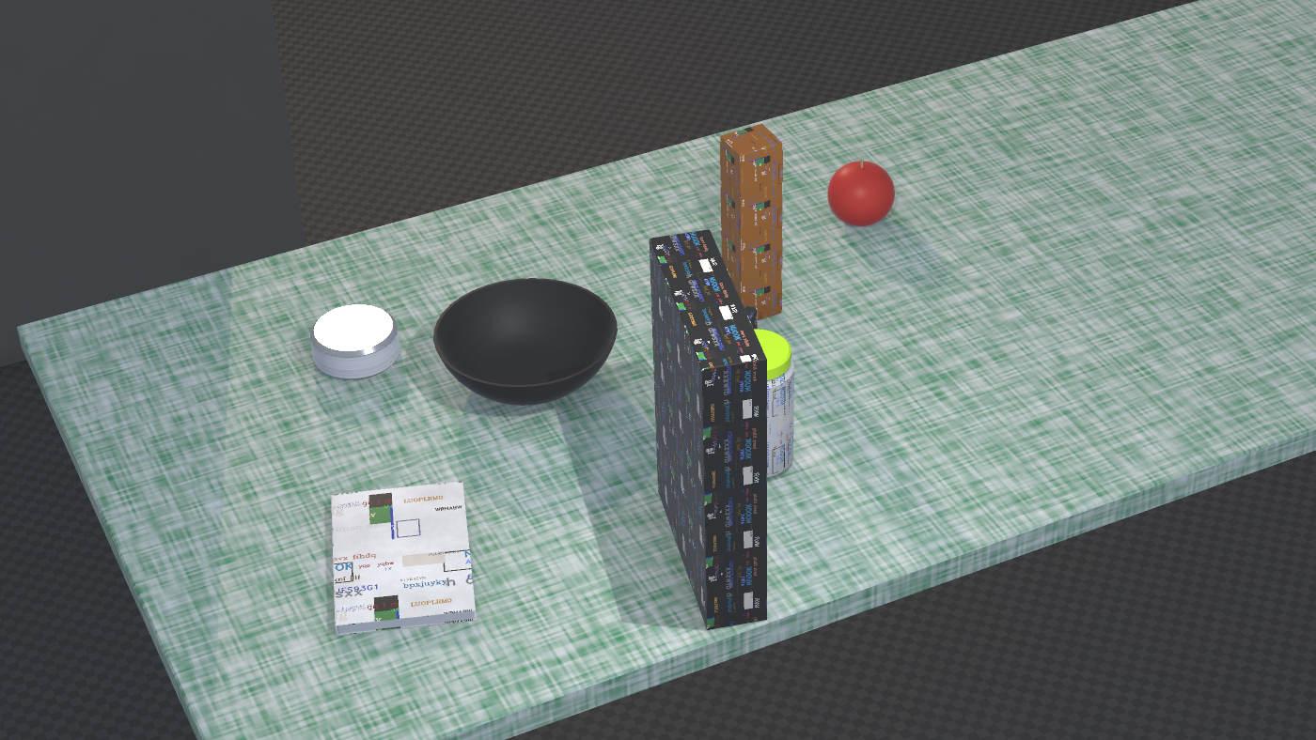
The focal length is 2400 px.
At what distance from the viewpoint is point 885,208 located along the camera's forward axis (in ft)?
8.139

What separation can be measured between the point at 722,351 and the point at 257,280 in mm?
749

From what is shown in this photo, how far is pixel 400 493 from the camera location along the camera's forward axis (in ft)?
7.101

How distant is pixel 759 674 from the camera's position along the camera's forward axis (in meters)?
3.012

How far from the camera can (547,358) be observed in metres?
2.334

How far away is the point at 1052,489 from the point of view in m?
2.163

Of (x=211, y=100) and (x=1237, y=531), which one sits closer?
(x=1237, y=531)

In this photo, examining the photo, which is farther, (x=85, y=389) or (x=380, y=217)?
(x=380, y=217)

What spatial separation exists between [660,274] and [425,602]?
1.146 feet

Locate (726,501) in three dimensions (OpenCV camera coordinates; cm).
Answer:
(5.5, 10.6, 194.6)

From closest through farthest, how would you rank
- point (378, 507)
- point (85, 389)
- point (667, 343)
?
point (667, 343)
point (378, 507)
point (85, 389)

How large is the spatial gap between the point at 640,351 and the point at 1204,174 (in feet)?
2.209

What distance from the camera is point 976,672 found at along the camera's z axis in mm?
3004

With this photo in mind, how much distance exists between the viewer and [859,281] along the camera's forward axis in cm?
243.1

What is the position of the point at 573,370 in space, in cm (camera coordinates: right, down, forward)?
(-8.1, 0.0, 231.5)

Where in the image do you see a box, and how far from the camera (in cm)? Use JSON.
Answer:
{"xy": [753, 216], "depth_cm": 230.3}

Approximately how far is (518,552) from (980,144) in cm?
81.6

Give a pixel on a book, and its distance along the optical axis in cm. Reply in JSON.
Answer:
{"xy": [401, 559], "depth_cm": 209.3}

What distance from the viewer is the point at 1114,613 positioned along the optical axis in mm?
3083
